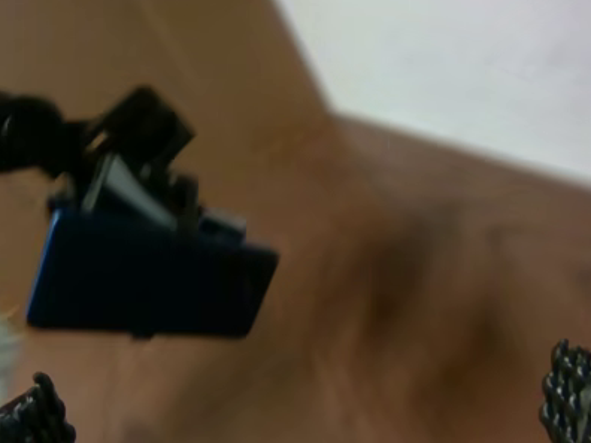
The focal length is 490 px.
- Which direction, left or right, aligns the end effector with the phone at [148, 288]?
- I'd say left.
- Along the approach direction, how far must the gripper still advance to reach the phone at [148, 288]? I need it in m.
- 0.191 m ahead.
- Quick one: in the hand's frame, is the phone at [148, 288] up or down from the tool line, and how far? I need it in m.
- It's 0.086 m down.
